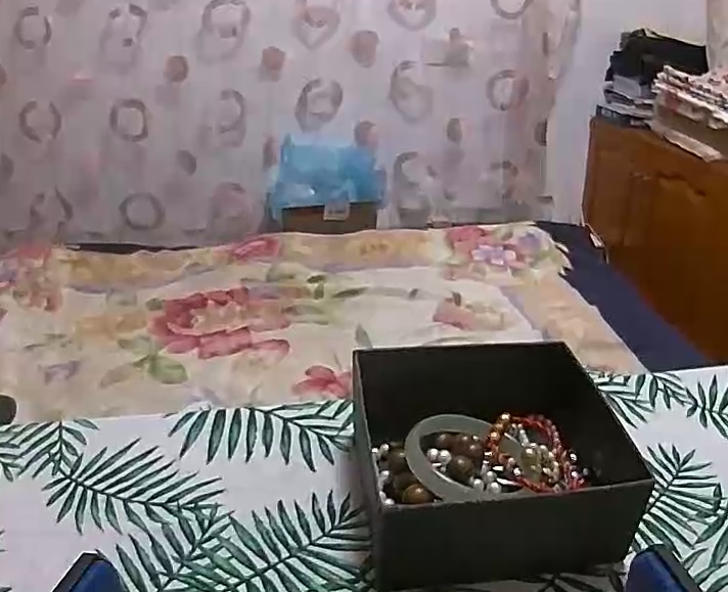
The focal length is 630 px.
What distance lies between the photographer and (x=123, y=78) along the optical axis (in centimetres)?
186.5

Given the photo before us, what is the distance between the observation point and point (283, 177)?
2.09m

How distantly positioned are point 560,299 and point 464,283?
0.20 m

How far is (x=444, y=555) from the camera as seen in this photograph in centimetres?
25.5

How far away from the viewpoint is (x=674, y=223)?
1768 mm

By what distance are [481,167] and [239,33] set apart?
37.15 inches

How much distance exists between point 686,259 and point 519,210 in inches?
26.58

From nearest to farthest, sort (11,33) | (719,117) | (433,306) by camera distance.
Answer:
(433,306)
(719,117)
(11,33)

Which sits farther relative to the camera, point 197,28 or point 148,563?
point 197,28

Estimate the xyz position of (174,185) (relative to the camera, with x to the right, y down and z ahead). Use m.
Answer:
(-0.636, -0.383, 2.042)

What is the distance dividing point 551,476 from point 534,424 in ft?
0.13

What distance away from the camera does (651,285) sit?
1907 mm

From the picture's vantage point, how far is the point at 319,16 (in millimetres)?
1927

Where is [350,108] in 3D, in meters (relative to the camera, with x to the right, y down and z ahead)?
(-0.048, -0.636, 2.071)

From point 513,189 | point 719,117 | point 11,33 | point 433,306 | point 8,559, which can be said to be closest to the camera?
point 8,559

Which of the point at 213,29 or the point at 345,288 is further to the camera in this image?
the point at 213,29

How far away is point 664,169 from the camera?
1.80 m

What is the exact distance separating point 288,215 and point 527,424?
170.8 centimetres

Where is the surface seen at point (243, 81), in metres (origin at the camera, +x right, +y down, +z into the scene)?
(-0.391, -0.711, 1.963)

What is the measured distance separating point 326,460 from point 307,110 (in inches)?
72.80

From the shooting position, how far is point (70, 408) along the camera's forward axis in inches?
34.05

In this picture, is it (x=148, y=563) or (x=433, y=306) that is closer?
(x=148, y=563)

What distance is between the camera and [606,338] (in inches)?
42.92
